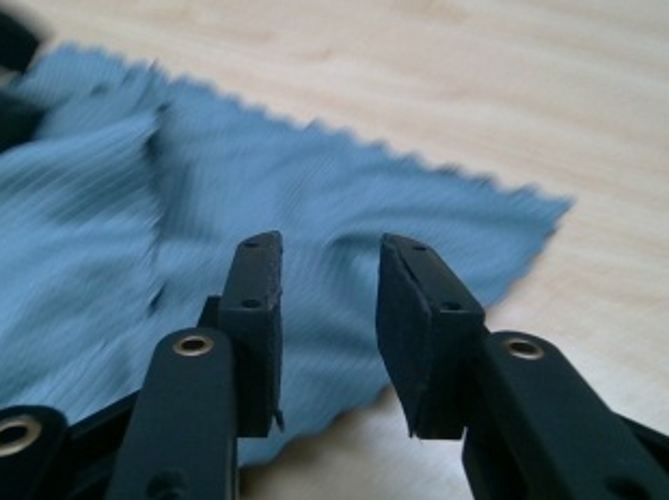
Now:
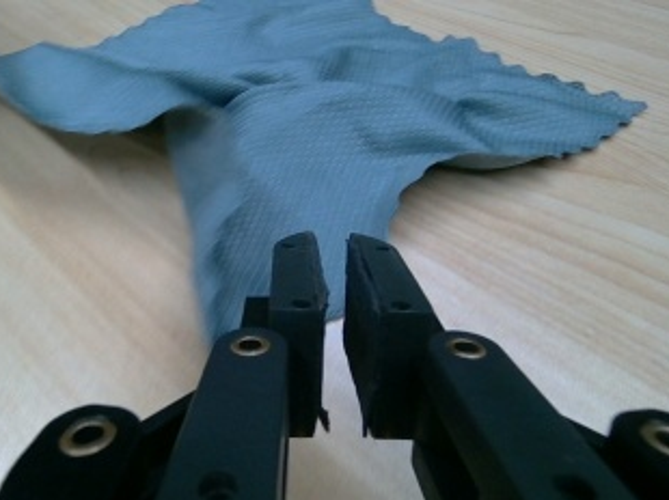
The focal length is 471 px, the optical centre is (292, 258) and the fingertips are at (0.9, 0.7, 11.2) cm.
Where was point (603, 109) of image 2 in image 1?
[520, 215]
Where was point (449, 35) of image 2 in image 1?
[316, 118]
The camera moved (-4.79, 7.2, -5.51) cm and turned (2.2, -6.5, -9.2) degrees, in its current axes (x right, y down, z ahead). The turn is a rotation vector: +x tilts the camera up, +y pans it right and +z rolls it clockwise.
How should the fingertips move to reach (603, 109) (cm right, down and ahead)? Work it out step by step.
In image 1: (520, 215)
Lens distortion: small
With the camera's turn undone = (520, 215) rotated by (-2.2, 6.5, 9.2) degrees = (592, 275)
Parallax in y = 275 - 109 = 166 px
Pixels from centre = 275 - 258 = 17 px
Depth = (focal length × move down - pixels from centre × move ahead) / parallax = (471 × 7.2 - 17 × (-5.51)) / 166 = (3391.2 - (-93.67)) / 166 = 3484.87 / 166 = 21.0 cm
Right of the camera = (x - centre x) × depth / focal length = (603 - 292) × 21.0 / 471 = 13.9 cm
Down from the camera = (y - centre y) × depth / focal length = (109 - 258) × 21.0 / 471 = -6.6 cm
From the fingertips = (right, down, depth) - fingertips = (13.9, -6.6, 21.0) - (0.9, 0.7, 11.2) = (13.0, -7.3, 9.8) cm
If I closed now, would that point be between the fingertips? no
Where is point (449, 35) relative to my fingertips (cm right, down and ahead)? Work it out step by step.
In image 1: (316, 118)
Lens distortion: small
With the camera's turn undone = (316, 118) rotated by (-2.2, 6.5, 9.2) degrees = (390, 145)
Parallax in y = 145 - 35 = 110 px
Pixels from centre = 145 - 258 = -113 px
Depth = (focal length × move down - pixels from centre × move ahead) / parallax = (471 × 7.2 - (-113) × (-5.51)) / 110 = (3391.2 - 622.63) / 110 = 2768.57 / 110 = 25.2 cm
Right of the camera = (x - centre x) × depth / focal length = (449 - 292) × 25.2 / 471 = 8.4 cm
Down from the camera = (y - centre y) × depth / focal length = (35 - 258) × 25.2 / 471 = -11.9 cm
From the fingertips = (right, down, depth) - fingertips = (8.4, -11.9, 25.2) - (0.9, 0.7, 11.2) = (7.5, -12.6, 14.0) cm
If I closed now, would that point be between the fingertips? no
